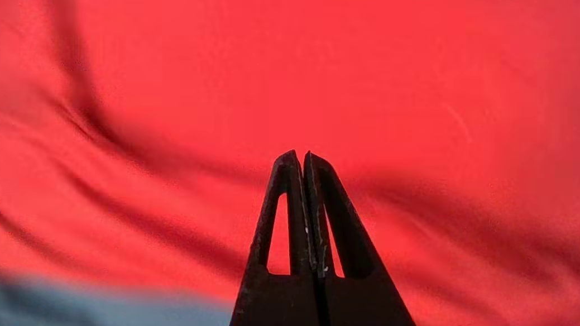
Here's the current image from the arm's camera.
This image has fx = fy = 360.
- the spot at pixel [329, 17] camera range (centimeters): 18.4
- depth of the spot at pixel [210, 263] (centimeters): 22.1
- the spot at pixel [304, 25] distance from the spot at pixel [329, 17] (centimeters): 1.3
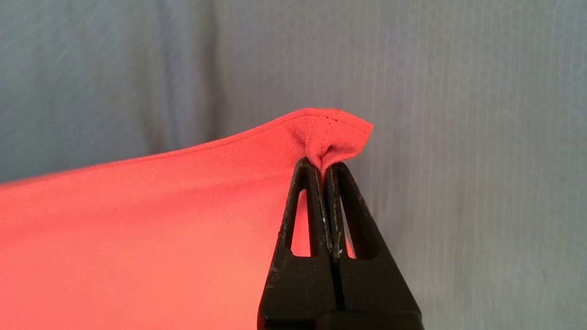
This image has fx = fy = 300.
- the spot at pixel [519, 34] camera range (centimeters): 18.5
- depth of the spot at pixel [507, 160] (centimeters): 19.4
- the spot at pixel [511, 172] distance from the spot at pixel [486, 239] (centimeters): 4.9
